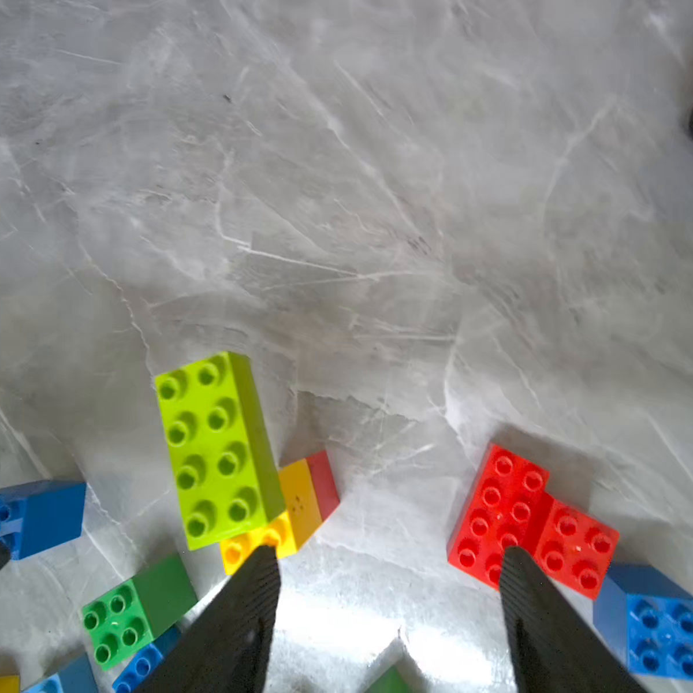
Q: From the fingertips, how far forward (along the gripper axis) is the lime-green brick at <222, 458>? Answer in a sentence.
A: The lime-green brick at <222, 458> is 4.9 cm ahead.
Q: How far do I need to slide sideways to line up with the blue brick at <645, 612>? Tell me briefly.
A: Roughly 11.4 cm right.
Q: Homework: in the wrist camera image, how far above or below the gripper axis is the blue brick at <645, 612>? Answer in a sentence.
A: Shift 8.9 cm down to line up.
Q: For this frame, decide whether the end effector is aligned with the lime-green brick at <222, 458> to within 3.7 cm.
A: no
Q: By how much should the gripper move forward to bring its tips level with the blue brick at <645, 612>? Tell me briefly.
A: The blue brick at <645, 612>: 4.4 cm.
